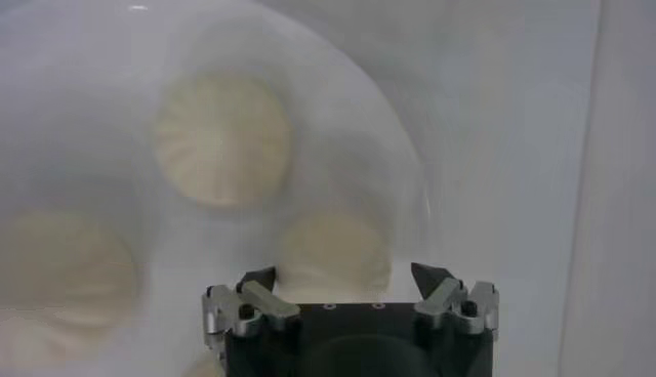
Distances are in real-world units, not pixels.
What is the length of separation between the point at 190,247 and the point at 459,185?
0.694 ft

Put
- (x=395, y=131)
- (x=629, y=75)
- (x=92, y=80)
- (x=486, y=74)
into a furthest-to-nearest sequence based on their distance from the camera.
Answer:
(x=629, y=75), (x=486, y=74), (x=395, y=131), (x=92, y=80)

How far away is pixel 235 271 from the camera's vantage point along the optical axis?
0.221 m

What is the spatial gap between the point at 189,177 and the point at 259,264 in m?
0.073

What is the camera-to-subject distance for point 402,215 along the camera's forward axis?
25.7cm

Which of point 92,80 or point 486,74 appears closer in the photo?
point 92,80

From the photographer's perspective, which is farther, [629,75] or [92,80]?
[629,75]

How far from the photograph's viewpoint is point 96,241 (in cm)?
19.2

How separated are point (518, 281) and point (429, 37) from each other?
0.227 m

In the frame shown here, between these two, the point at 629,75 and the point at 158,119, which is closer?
the point at 158,119

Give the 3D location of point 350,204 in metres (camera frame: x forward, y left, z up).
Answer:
(0.244, -0.014, -0.007)

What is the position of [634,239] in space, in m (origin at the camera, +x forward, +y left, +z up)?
(0.357, -0.325, -0.048)

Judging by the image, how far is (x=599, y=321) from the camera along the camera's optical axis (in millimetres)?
344

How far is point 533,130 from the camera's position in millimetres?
305

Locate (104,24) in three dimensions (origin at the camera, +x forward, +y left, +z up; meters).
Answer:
(0.177, 0.120, 0.090)

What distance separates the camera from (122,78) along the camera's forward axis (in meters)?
0.188

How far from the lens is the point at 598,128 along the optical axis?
13.06 inches

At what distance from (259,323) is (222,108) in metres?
0.131

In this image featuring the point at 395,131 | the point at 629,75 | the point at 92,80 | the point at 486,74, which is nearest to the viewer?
the point at 92,80

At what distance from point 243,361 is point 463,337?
0.299 feet

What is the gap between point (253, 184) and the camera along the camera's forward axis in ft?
0.724

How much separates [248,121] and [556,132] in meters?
0.282

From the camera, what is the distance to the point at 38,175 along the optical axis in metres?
0.181
